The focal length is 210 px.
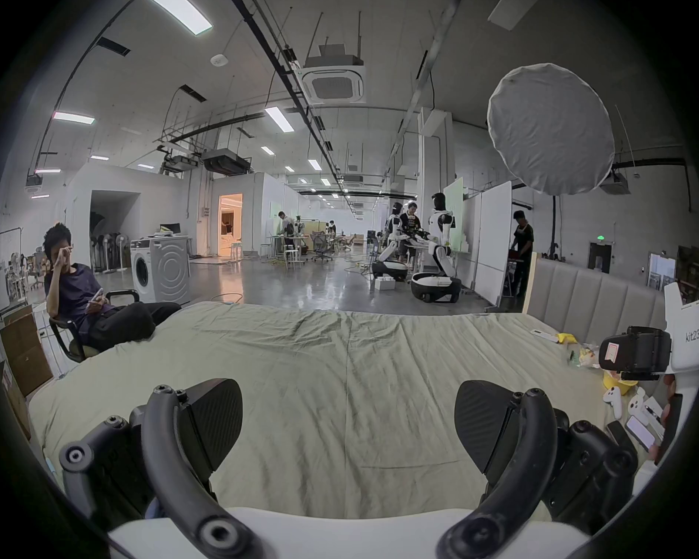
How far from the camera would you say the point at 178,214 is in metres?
5.30

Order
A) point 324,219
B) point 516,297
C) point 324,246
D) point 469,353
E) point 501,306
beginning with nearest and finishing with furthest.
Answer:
point 469,353 → point 501,306 → point 516,297 → point 324,246 → point 324,219

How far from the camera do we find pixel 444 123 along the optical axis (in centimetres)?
481.6

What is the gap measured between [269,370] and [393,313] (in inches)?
80.08

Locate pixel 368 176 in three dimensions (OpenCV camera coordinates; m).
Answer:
(0.672, -3.764, 7.082)

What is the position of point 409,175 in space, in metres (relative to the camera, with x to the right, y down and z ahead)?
(2.101, -3.624, 6.611)

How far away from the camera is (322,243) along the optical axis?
6057mm

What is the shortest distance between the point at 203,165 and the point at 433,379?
26.716 feet

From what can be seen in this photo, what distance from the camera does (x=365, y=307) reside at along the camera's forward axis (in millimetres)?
2627

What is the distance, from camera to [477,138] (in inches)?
200.57

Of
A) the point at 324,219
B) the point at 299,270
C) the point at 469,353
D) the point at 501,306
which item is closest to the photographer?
the point at 469,353

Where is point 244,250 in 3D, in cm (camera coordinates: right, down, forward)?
(-347.5, -97.3, 638.8)

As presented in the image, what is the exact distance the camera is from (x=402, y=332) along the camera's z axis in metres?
0.81

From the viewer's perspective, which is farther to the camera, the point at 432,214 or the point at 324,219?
the point at 324,219

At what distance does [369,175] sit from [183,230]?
6.80 meters

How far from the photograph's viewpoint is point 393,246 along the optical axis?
393.2 centimetres

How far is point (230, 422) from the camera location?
0.249 ft

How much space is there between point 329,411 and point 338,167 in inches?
322.17

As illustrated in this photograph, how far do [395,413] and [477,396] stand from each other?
39.1 centimetres

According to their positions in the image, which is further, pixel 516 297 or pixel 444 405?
pixel 516 297

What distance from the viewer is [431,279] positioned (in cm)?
275.5

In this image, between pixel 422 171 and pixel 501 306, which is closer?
pixel 501 306

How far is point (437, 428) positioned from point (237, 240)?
753.6cm
